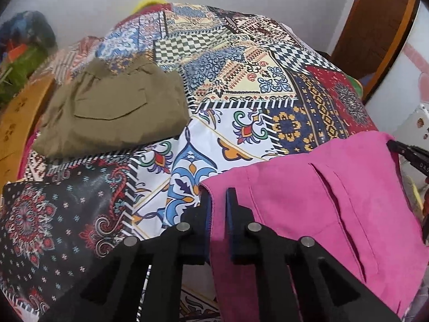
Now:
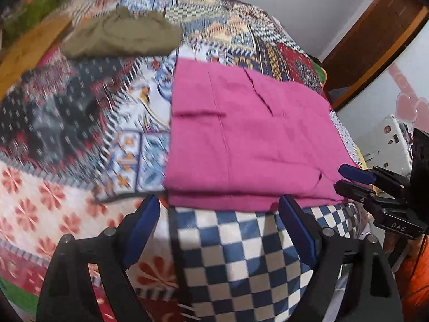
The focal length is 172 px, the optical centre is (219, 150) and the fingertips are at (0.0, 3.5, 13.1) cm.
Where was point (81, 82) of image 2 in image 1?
[66, 230]
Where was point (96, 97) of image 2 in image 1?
[95, 250]
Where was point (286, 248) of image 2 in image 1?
out of view
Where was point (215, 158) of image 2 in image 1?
out of view
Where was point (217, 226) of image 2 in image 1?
out of view
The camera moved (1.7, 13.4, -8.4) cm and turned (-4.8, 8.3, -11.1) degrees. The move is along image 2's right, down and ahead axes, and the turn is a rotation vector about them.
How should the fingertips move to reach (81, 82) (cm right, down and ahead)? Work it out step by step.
Same point in image 1: (66, 230)
Lens distortion: too large to triangulate
Estimated depth ≈ 17.0 cm
Right of the camera ≈ -19.5 cm
Down from the camera ≈ -9.6 cm
Offset = (right, down, depth) - fingertips = (-19.5, -9.6, 17.0) - (0.0, 3.5, 13.1) = (-19.5, -13.1, 3.9) cm
Between the fingers? no
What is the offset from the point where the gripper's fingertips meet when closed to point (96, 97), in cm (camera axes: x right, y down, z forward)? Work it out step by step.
Same point in image 1: (95, 250)
Lens distortion: too large to triangulate
Estimated depth ≈ 18.3 cm
Right of the camera ≈ -16.8 cm
Down from the camera ≈ -7.2 cm
Offset = (right, down, depth) - fingertips = (-16.8, -7.2, 18.3) - (0.0, 3.5, 13.1) = (-16.8, -10.7, 5.2) cm
Between the fingers? no
